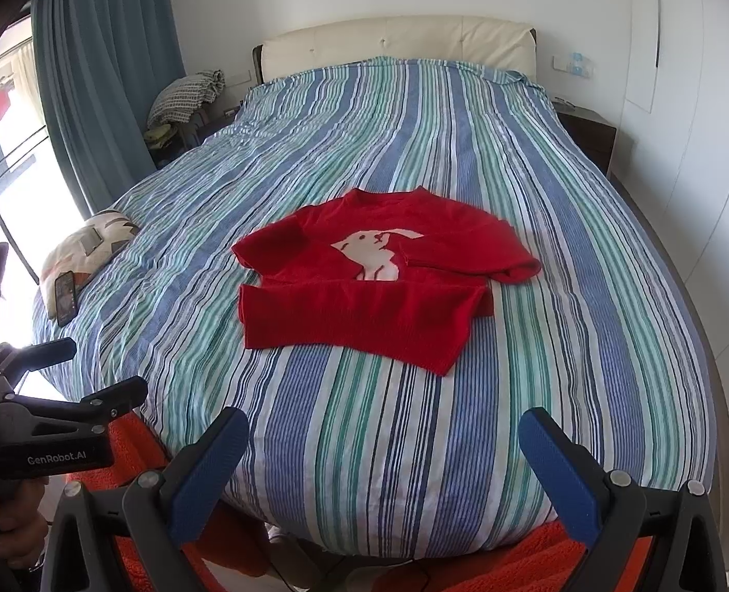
The range from the camera to the sweater at (x=368, y=294) is 40.7 cm.
The spot at pixel (x=266, y=402) lies at roughly 35.3 cm from the camera.
From the lens, the spot at pixel (x=200, y=182) is about 92.7 cm away.
In this image, the depth of the spot at pixel (x=412, y=103) is roughly 119.9 cm.
In camera coordinates, the spot at pixel (x=618, y=230) has a depth of 46.3 cm.
The distance between the lens and the spot at pixel (x=377, y=154) is 82.2 cm.
Depth-wise, of the spot at pixel (x=537, y=115) and the spot at pixel (x=466, y=66), the nearer is the spot at pixel (x=537, y=115).
